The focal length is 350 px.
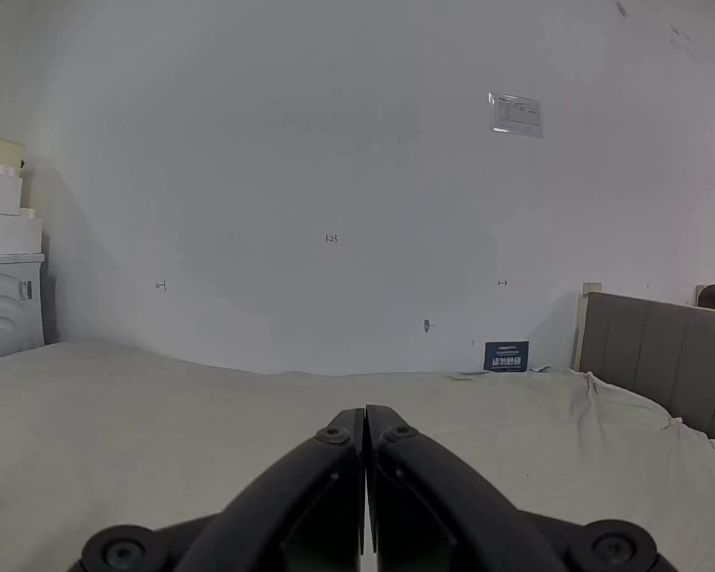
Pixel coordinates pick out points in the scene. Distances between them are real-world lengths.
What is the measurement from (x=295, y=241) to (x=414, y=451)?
1.120m

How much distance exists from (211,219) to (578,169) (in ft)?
4.639

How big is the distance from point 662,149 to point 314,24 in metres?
1.659

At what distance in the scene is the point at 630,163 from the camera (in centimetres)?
112.0

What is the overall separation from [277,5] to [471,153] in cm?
99.5

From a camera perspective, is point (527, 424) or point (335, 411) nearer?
point (527, 424)

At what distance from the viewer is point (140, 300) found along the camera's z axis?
3.878ft

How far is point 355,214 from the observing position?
1151 millimetres

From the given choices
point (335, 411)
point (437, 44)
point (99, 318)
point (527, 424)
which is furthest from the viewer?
point (99, 318)

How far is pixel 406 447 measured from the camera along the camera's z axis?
0.081m

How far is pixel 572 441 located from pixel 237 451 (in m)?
0.704

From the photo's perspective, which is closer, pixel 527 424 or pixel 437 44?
pixel 527 424

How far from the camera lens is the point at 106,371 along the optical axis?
901mm

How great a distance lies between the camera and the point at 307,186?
1143mm

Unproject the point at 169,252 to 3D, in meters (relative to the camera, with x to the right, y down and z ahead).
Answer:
(-0.703, -0.114, 1.166)

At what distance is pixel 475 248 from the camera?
1.159 metres

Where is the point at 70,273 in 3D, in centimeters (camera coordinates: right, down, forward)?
(-126.2, -2.6, 118.0)

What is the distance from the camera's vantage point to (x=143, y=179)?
3.746 ft

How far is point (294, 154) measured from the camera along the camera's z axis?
3.716 feet

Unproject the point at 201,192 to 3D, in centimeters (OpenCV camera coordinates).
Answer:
(-56.8, -33.1, 114.6)

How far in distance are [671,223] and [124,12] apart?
2.807 meters

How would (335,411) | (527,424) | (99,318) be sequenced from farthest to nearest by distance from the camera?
1. (99,318)
2. (335,411)
3. (527,424)
